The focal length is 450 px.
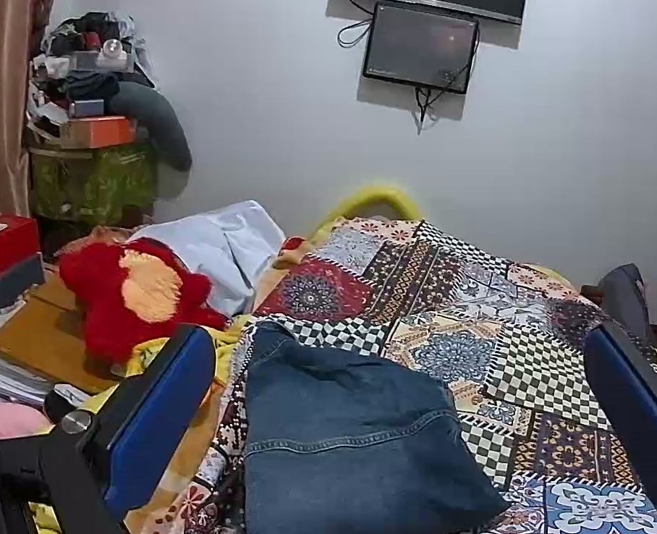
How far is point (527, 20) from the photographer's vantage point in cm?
141.3

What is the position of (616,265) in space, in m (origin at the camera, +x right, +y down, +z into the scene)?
(1.300, 0.033, 1.726)

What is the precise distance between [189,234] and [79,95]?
85.1cm

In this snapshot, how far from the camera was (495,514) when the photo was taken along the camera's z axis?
351 millimetres

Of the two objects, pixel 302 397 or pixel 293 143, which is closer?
pixel 302 397

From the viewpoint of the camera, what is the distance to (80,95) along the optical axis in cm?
139.9

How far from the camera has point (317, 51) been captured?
1.617 m

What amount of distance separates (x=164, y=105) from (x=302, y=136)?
23.29 inches

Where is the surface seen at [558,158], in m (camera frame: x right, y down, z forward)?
(0.932, -0.427, 1.603)

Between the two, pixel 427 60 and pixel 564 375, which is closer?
pixel 564 375

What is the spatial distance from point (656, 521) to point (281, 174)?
173.7 centimetres

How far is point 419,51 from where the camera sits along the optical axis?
1482 mm

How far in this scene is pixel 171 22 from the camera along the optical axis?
5.440ft

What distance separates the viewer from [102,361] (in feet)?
2.184

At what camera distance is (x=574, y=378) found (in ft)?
2.000

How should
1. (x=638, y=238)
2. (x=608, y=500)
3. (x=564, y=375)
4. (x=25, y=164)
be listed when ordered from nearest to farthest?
(x=608, y=500), (x=564, y=375), (x=25, y=164), (x=638, y=238)

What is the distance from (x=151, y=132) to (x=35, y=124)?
50.6 cm

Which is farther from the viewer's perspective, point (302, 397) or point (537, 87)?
point (537, 87)

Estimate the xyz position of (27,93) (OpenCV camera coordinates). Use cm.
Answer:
(-127.6, -63.1, 142.0)

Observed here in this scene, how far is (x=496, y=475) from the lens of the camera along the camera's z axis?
448mm

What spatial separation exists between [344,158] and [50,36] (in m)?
1.527

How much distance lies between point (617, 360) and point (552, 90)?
1.775 metres

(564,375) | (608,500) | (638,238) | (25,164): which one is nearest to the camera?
(608,500)
